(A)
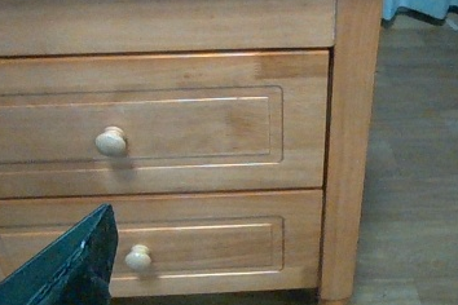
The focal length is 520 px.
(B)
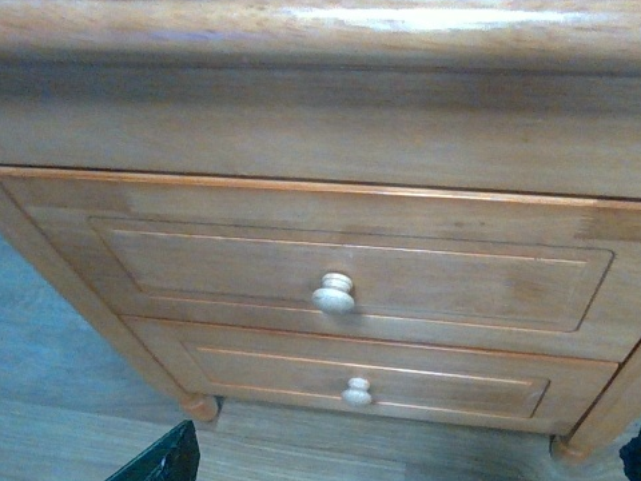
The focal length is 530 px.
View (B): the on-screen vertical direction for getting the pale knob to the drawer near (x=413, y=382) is down
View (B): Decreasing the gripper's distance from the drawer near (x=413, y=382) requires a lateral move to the right.
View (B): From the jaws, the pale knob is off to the left as seen in the photo.
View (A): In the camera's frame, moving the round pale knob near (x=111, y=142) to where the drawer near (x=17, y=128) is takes 86mm to the left, 11mm up and 11mm forward.
